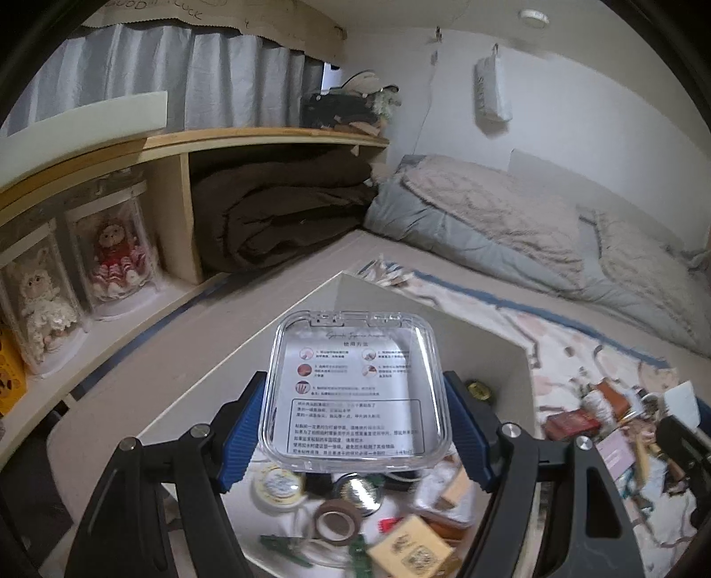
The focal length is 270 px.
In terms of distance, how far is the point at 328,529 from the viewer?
0.17m

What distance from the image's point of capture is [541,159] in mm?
839

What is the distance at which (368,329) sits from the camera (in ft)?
0.42

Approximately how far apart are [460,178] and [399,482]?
2.858 feet

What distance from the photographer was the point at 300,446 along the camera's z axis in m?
0.09

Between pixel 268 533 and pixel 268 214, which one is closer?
pixel 268 533

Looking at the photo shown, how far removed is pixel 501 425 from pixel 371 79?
1.20 m

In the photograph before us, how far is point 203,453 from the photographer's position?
0.06m

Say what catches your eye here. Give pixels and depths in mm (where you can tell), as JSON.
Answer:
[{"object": "wooden shelf", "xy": [178, 147], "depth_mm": 308}, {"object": "tape roll", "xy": [334, 525], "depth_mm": 170}, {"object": "clear plastic case", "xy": [356, 391]}, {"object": "brown blanket", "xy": [276, 214], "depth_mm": 462}, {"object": "round tin", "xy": [279, 483], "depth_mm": 198}, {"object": "open white box", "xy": [525, 365], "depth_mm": 268}]

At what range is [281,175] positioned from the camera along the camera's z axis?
469 mm

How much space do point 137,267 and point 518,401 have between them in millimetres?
613

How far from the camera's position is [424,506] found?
19.4 cm

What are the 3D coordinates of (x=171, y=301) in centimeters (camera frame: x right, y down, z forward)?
(-32.3, -0.8, 40.9)

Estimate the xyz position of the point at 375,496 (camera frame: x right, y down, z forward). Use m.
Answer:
(0.021, 0.177, 0.208)

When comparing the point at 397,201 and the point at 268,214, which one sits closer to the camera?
the point at 268,214

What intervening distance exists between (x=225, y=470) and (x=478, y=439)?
76 mm

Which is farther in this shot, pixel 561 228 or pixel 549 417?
pixel 561 228

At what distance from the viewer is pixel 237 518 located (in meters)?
0.17
